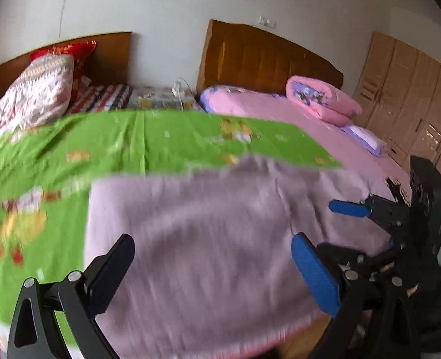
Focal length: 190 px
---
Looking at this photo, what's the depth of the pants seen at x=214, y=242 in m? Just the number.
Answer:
0.18
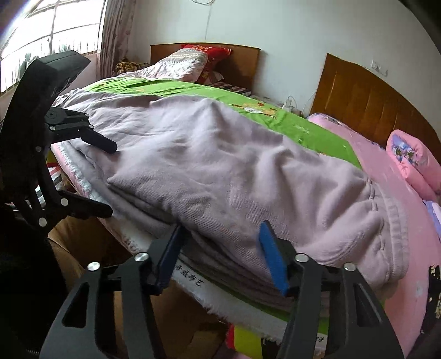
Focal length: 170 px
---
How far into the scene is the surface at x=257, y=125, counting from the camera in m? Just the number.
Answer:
0.28
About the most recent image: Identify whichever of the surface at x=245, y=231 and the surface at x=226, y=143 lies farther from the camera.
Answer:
surface at x=226, y=143
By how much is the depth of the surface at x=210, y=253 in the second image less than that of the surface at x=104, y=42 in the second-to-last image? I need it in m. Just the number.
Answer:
0.86
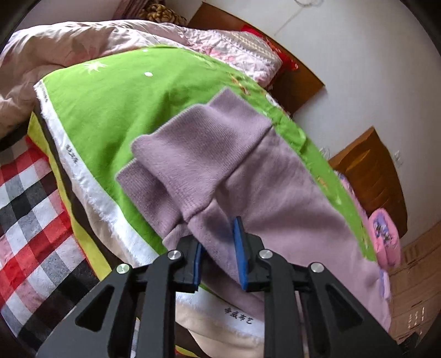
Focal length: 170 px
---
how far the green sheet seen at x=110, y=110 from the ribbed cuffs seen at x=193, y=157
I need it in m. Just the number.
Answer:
0.10
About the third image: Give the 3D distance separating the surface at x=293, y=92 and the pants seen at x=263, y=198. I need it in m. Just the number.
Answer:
1.57
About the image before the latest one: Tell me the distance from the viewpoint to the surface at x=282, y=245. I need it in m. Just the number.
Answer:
0.09
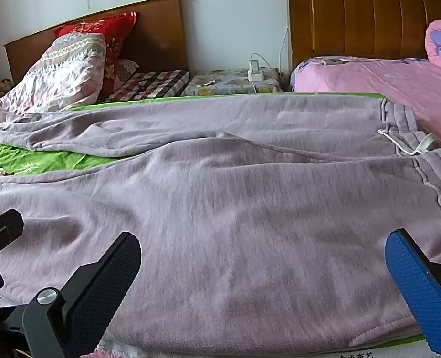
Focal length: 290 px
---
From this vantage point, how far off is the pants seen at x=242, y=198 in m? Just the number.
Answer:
0.29
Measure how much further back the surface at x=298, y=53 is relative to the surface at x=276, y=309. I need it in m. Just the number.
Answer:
1.29
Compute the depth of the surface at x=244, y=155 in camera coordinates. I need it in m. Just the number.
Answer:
0.35
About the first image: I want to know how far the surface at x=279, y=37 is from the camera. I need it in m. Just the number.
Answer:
1.39
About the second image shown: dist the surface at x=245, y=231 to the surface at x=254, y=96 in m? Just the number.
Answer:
1.65
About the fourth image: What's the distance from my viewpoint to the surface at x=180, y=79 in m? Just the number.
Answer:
1.54
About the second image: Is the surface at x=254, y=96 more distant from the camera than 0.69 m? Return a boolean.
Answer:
true
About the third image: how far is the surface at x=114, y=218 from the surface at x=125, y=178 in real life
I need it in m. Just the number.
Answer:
0.04
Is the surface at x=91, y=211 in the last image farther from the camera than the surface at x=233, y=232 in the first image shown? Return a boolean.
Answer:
true
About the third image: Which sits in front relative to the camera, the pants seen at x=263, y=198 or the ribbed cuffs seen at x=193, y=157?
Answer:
ribbed cuffs
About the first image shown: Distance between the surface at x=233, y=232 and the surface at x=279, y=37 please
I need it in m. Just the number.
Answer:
1.93
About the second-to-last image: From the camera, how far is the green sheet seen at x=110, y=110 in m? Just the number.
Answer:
0.13
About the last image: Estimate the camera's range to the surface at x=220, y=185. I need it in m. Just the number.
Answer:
0.31
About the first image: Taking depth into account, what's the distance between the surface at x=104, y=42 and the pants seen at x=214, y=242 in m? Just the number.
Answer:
1.62
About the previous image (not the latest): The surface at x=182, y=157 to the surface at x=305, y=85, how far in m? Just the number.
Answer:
1.61
